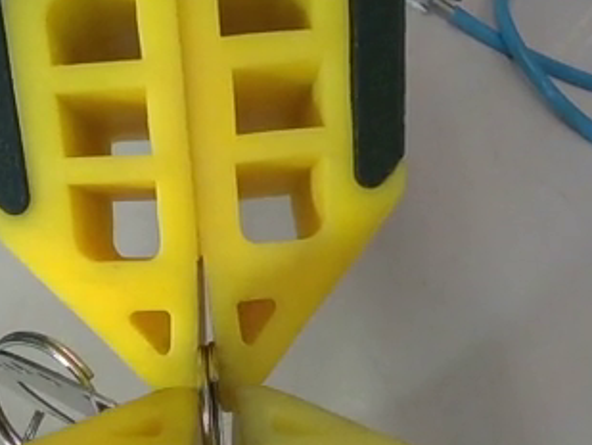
Depth estimate for the spot at pixel <177, 206>, please. Answer in centimetres. Roughly is fine. Say it as you would aloud. Nine centimetres.
Depth estimate for the spot at pixel <196, 79>, please. Answer in centimetres. Roughly is fine. Say it as you would aloud. Nine centimetres.
Depth estimate for the spot at pixel <432, 307>, please. Answer in centimetres. Roughly is fine. Say it as you would aloud. Thirty-two centimetres.
Depth estimate for the spot at pixel <539, 58>, please. Answer in centimetres. Roughly is fine. Say it as you would aloud. Forty-three centimetres.
Depth estimate for the spot at pixel <569, 321>, please. Answer in centimetres. Roughly is fine. Say it as you would aloud. Thirty-four centimetres.
Depth estimate for the spot at pixel <296, 104>, please. Answer in centimetres. Roughly is fine. Say it as you would aloud. Ten centimetres.
Tell me the distance from the camera to the spot at pixel <179, 413>. Answer in centimetres. Roughly is fine. Say it as you would aloud. Eight centimetres.
Say how far the spot at pixel <539, 58> is from the spot at pixel <177, 206>. Answer in centimetres. Roughly is fine. Say it as you would aloud. Thirty-nine centimetres.
